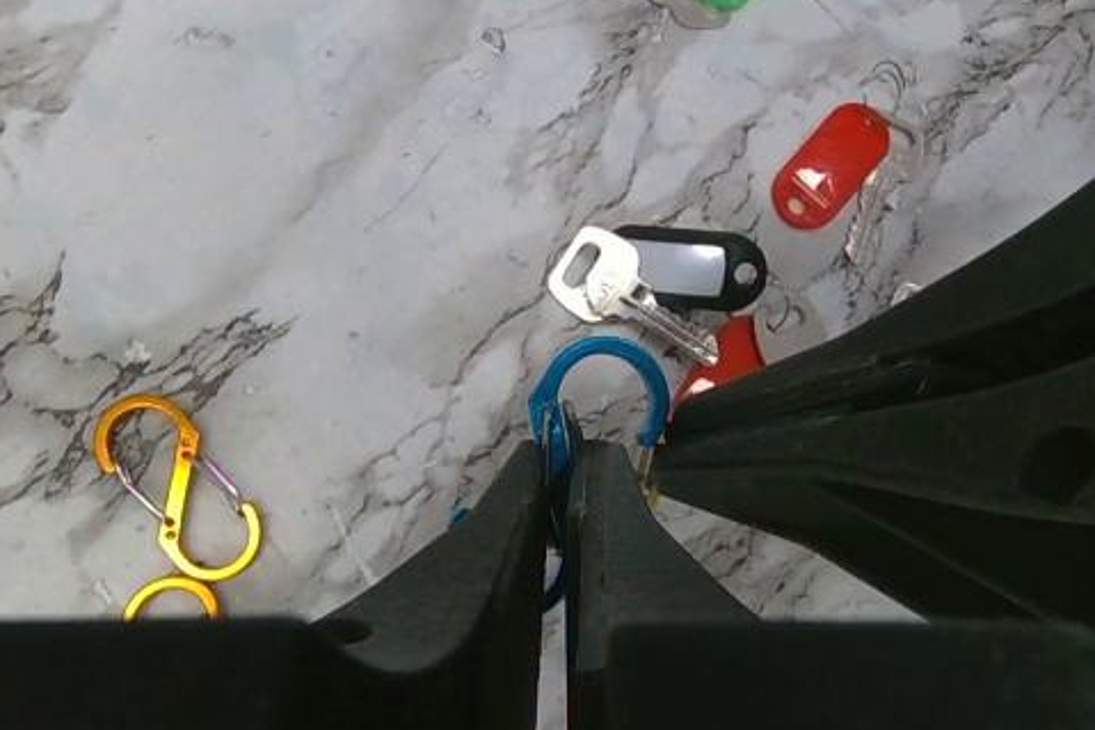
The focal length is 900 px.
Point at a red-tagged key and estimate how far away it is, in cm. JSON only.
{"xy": [826, 172], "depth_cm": 27.9}
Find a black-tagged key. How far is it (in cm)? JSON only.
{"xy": [696, 268], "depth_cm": 25.1}
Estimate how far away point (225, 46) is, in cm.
24.5
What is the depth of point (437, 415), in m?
0.242
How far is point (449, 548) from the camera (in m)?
0.097
